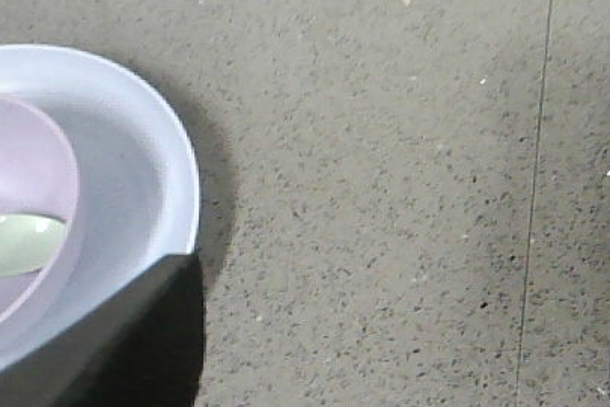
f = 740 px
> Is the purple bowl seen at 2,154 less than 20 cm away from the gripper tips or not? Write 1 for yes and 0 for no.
0
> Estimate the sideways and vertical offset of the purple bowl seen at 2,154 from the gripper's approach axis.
left by 21.2 cm, down by 8.4 cm
